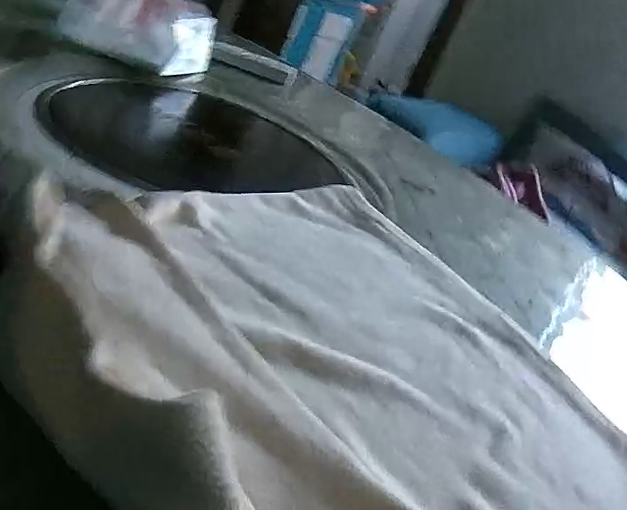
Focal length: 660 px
Q1. At which pixel can you see a cream garment, and how far away, in mm?
A1. <324, 355>, 273mm

Q2. Camera distance of the spot at <441, 175> (mm)?
A2. 665mm

Q3. How far is the spot at <184, 316> from the spot at <226, 105> (mm)?
A3. 362mm

